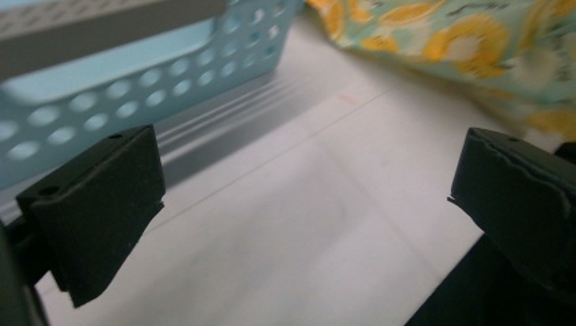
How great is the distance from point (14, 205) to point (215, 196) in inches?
3.58

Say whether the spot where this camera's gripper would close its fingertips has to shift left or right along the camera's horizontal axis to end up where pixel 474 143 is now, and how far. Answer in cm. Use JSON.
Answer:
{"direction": "right", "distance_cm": 4.6}

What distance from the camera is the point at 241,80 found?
19.3 centimetres

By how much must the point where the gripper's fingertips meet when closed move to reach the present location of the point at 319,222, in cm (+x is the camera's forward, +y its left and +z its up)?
(5.3, -1.3, -3.7)

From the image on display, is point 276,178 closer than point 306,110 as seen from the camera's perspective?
Yes

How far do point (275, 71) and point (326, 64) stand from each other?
0.137ft

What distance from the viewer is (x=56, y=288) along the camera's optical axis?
0.110 m

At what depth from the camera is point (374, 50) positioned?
229 millimetres

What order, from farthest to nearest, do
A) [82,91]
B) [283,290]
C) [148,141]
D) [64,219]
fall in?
[283,290], [82,91], [148,141], [64,219]

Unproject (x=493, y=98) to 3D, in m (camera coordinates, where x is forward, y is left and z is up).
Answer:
(0.227, -0.159, 0.050)

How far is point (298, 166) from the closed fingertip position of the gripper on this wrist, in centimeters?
6.8

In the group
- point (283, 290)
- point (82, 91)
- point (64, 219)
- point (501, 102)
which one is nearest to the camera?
point (64, 219)

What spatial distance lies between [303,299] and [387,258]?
0.168 feet

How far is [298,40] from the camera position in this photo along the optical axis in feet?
0.749

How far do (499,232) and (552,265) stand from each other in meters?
0.013

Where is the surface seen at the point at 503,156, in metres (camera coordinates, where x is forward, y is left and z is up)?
(0.071, -0.052, 0.002)

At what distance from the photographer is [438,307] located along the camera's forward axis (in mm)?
149

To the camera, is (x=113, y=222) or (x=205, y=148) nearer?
(x=113, y=222)

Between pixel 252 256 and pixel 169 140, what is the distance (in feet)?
0.263

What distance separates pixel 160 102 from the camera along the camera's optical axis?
0.520 ft

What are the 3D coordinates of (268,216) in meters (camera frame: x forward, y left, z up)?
(0.157, 0.010, -0.028)

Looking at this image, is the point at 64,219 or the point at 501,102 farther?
the point at 501,102

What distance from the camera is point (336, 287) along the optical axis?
0.479 feet

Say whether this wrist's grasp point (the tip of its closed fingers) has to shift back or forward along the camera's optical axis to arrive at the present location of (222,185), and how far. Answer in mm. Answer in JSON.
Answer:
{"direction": "forward", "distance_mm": 54}

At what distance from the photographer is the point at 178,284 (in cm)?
13.4

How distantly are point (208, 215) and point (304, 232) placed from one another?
0.168ft

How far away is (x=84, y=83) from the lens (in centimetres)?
11.9
